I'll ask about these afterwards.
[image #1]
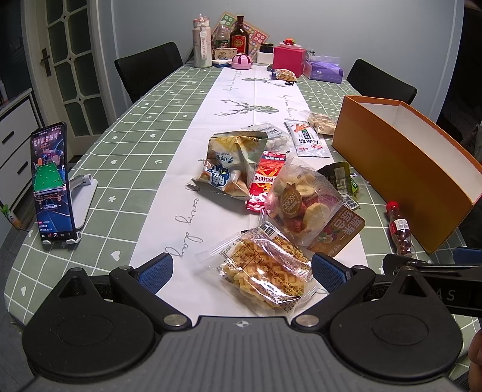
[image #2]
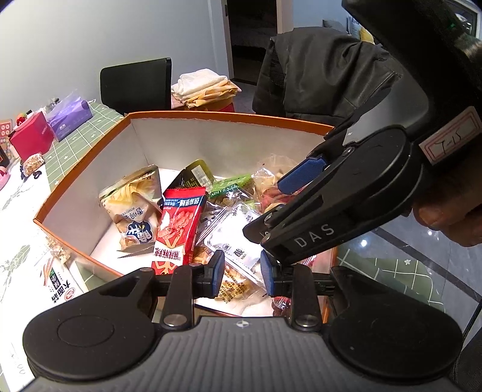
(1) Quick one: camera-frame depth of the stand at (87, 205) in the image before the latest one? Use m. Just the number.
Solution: 0.295
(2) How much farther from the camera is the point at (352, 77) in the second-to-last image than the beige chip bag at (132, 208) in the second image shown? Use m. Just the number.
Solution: 0.629
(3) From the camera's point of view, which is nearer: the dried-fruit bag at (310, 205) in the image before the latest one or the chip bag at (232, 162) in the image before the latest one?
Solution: dried-fruit bag
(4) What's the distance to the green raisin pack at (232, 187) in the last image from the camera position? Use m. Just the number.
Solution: 0.264
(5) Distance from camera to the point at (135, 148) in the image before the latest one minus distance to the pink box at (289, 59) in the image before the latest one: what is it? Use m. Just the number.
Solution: -0.346
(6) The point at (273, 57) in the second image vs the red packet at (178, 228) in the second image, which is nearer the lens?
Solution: red packet at (178, 228) in the second image
